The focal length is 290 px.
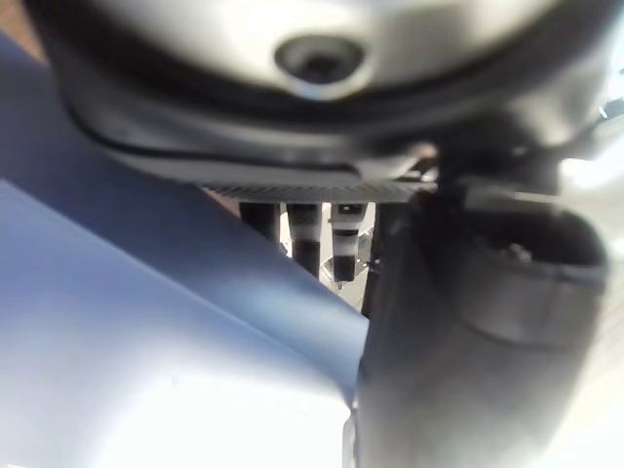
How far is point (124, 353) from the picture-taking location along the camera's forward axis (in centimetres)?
6.4

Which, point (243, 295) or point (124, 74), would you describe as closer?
point (124, 74)

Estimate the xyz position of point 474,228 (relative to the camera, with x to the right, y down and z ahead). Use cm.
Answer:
(2.4, -0.4, 4.7)

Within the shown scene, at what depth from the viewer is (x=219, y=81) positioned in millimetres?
42

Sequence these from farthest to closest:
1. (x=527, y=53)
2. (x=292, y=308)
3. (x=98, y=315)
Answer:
(x=292, y=308) > (x=98, y=315) > (x=527, y=53)

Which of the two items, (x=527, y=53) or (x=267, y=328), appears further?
(x=267, y=328)

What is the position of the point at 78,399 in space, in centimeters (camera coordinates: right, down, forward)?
(-5.5, 3.2, 6.4)

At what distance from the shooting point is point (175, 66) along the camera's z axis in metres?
0.040

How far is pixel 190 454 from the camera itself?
0.270ft

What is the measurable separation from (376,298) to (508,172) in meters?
0.034

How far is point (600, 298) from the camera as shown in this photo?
0.129ft

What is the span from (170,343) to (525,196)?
0.244 ft

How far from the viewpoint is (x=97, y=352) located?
0.062 m

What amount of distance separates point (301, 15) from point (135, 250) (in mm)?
46

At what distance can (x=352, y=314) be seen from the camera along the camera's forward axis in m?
0.101

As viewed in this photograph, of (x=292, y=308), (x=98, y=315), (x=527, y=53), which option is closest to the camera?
(x=527, y=53)

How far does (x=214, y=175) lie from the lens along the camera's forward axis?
5.6 cm

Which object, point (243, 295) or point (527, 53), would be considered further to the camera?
point (243, 295)

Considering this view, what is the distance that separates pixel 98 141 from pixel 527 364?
3.05 inches

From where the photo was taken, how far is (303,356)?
0.237 ft

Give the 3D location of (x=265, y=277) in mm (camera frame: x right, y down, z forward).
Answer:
(-16, 7, 80)

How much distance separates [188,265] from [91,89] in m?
0.033
